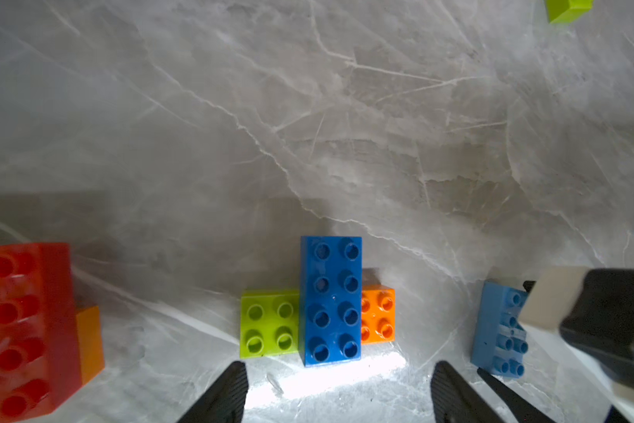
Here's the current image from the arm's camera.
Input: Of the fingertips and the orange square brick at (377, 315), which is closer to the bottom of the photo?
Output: The fingertips are closer to the bottom edge than the orange square brick at (377, 315).
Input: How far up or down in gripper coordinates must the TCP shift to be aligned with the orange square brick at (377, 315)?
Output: In the gripper's own frame, the vertical correction needed to align with the orange square brick at (377, 315) is 33 millimeters down.
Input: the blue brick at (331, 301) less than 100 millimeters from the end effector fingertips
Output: Yes
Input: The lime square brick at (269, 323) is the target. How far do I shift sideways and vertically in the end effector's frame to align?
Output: The sideways and vertical offset from the gripper's axis to the lime square brick at (269, 323) is 39 millimeters to the left and 23 millimeters down.
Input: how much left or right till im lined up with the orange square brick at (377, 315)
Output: 25 millimeters to the right or so.
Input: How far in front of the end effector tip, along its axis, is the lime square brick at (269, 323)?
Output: 47 millimeters forward.
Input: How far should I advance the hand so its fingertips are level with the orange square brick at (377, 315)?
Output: The orange square brick at (377, 315) is 64 millimeters ahead.
